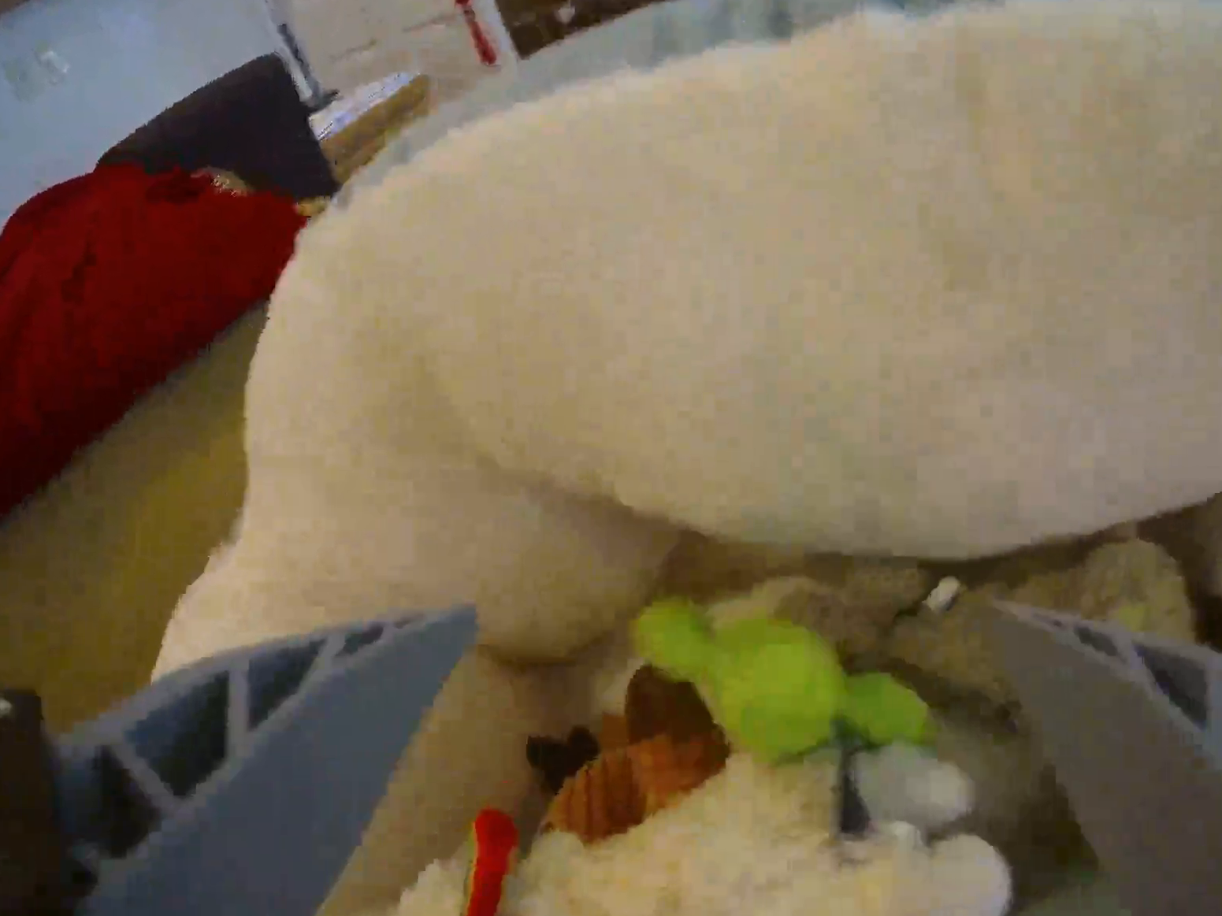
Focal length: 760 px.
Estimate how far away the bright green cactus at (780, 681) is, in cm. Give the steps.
Actual size: about 3.5 cm
Edge pixels: (741, 749), (811, 630)
Size in pixels = sqrt((811 - 741)^2 + (749 - 630)^2) = 138 px
Depth = focal length * actual size / size in pixels = 760 * 3.5 / 138 = 19.3 cm
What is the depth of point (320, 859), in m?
0.074
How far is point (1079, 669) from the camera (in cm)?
8.9
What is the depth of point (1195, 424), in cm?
19.9
